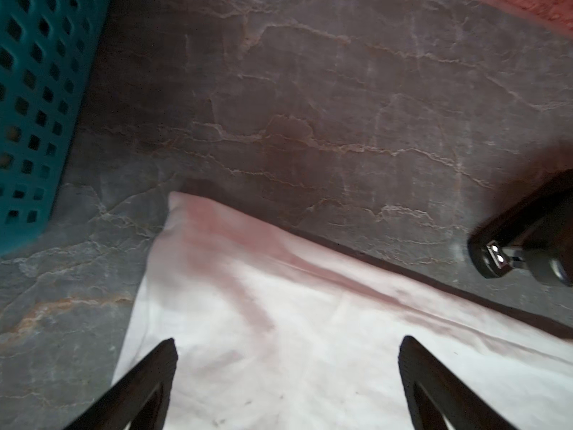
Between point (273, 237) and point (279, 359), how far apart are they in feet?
0.231

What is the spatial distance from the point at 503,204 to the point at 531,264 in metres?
0.056

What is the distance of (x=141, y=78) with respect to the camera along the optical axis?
14.8 cm

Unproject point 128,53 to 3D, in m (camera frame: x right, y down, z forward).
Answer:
(-0.097, -0.093, 0.147)

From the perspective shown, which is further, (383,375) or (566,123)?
(566,123)

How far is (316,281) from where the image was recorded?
0.509ft

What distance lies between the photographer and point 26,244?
0.136 m

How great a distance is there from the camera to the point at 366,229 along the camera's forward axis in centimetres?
16.1

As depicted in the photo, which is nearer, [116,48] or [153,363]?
[153,363]

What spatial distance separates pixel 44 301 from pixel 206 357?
3.74 inches

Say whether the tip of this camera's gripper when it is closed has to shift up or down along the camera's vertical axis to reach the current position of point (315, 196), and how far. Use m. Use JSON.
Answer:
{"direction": "up", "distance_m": 0.061}

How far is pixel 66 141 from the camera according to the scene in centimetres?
13.2

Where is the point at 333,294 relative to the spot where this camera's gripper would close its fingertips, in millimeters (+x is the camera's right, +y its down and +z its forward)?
(31, -2, 62)

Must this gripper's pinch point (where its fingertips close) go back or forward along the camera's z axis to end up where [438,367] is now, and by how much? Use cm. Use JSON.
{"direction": "back", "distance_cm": 2.0}

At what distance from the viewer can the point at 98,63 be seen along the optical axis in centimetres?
14.5

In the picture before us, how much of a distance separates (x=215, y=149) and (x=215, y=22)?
7.8cm

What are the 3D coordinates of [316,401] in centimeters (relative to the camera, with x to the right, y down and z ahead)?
(1.9, 10.9, 15.1)

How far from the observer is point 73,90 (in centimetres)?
12.7

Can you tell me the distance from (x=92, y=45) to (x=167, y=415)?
0.203 meters

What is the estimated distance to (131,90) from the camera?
0.482 ft

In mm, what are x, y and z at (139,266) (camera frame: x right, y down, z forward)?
(-87, 28, 143)

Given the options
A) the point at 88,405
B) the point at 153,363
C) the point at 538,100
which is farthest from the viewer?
the point at 538,100

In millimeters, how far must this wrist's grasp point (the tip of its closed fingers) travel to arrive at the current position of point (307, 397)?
80

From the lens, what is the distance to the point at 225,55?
15.5 cm

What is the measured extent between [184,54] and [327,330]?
0.613 feet

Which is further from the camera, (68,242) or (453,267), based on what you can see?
(453,267)

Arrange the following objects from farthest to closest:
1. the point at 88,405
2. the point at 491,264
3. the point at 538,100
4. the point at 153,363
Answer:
1. the point at 538,100
2. the point at 491,264
3. the point at 88,405
4. the point at 153,363
